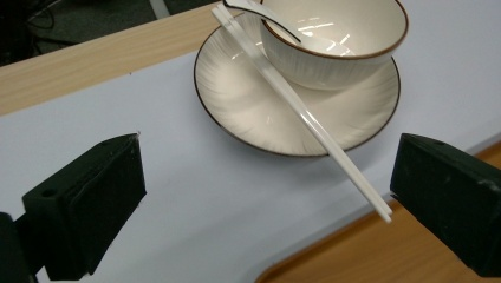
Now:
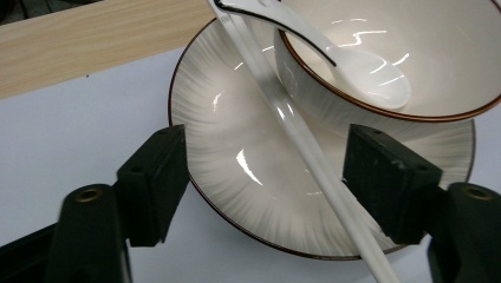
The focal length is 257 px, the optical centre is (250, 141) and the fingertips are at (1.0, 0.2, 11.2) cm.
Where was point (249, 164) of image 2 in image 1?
[252, 116]
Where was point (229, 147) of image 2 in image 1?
[238, 107]
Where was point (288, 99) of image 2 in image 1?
[274, 68]
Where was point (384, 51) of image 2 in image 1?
[333, 36]
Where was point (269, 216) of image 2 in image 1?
[269, 143]
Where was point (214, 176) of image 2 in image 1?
[230, 122]
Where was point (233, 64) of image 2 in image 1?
[232, 55]
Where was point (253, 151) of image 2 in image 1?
[254, 108]
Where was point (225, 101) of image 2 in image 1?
[231, 80]
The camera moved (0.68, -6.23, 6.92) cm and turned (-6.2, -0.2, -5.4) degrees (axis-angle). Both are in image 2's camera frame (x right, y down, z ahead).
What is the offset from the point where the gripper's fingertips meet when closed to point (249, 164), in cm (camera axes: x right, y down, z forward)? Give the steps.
Same point in image 1: (252, 116)
Lens distortion: small
Corrected for the turn = (252, 116) rotated by (6.2, 0.2, 5.4) degrees = (257, 88)
Disparity in y = 88 - 164 = -76 px
Pixels from centre = 88 - 141 = -53 px
Depth = (focal length * move down - pixels from centre * move ahead) / disparity = (257 * (-6.23) - (-53) * 6.92) / (-76) = (-1601.11 - (-366.76)) / (-76) = -1234.35 / (-76) = 16.2 cm
Right of the camera = (x - centre x) * depth / focal length = (249 - 250) * 16.2 / 257 = -0.1 cm
Down from the camera = (y - centre y) * depth / focal length = (164 - 141) * 16.2 / 257 = 1.4 cm
From the fingertips = (right, down, depth) - fingertips = (-0.1, 1.4, 16.2) - (1.0, 0.2, 11.2) = (-1.1, 1.2, 5.0) cm
Between the fingers? no
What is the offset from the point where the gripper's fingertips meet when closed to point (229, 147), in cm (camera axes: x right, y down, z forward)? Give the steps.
Same point in image 1: (238, 107)
Lens distortion: small
Corrected for the turn = (238, 107) rotated by (6.2, 0.2, 5.4) degrees = (243, 77)
Disparity in y = 77 - 147 = -70 px
Pixels from centre = 77 - 141 = -64 px
Depth = (focal length * move down - pixels from centre * move ahead) / disparity = (257 * (-6.23) - (-64) * 6.92) / (-70) = (-1601.11 - (-442.88)) / (-70) = -1158.23 / (-70) = 16.5 cm
Right of the camera = (x - centre x) * depth / focal length = (229 - 250) * 16.5 / 257 = -1.3 cm
Down from the camera = (y - centre y) * depth / focal length = (147 - 141) * 16.5 / 257 = 0.4 cm
From the fingertips = (right, down, depth) - fingertips = (-1.3, 0.4, 16.5) - (1.0, 0.2, 11.2) = (-2.3, 0.2, 5.3) cm
Between the fingers? no
